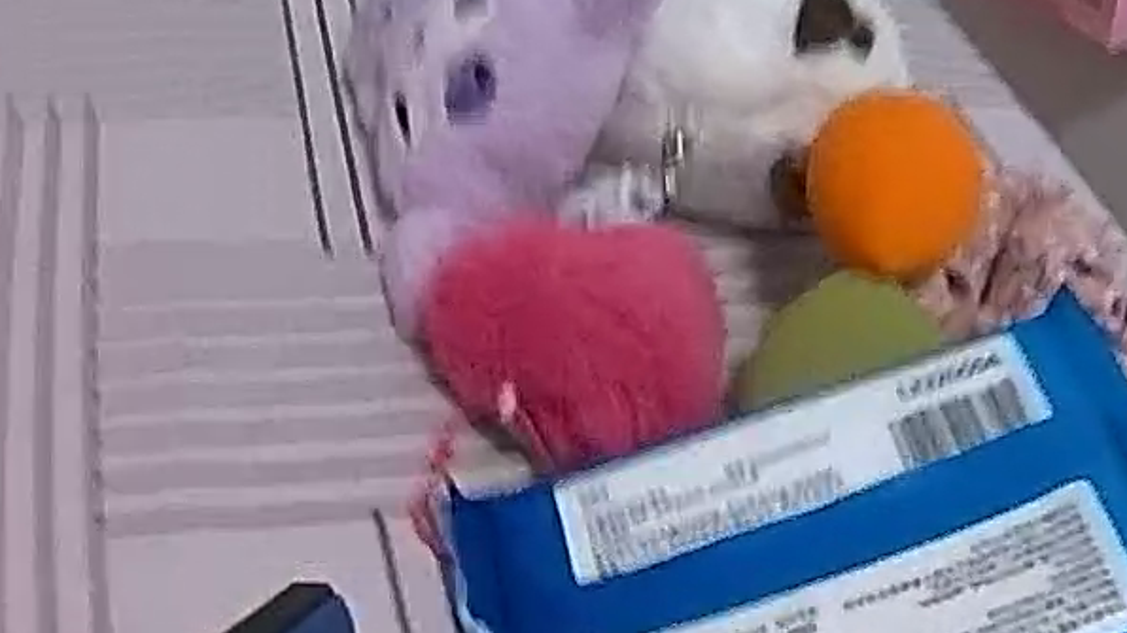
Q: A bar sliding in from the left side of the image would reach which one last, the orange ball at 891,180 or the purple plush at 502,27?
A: The orange ball.
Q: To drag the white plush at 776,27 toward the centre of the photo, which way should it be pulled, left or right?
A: Left.
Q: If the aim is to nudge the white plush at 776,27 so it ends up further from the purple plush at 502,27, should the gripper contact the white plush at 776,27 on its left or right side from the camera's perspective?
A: Left.
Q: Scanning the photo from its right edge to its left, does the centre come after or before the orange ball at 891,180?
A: After.
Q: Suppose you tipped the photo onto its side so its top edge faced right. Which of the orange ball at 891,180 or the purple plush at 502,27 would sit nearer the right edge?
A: The purple plush.
